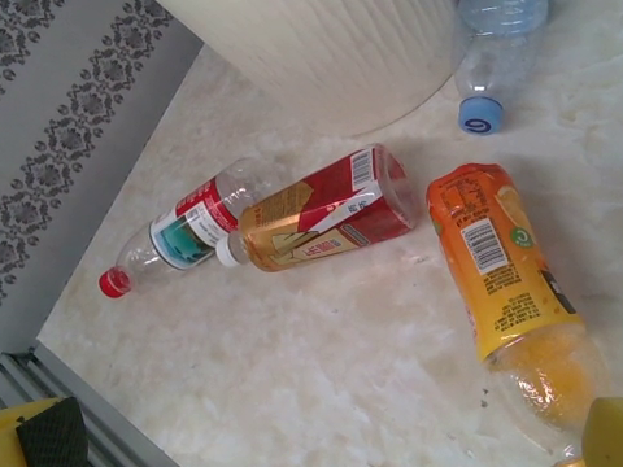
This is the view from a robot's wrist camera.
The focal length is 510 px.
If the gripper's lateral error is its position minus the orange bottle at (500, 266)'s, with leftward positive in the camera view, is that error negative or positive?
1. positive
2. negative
1. positive
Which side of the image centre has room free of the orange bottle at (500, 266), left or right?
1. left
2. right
1. left
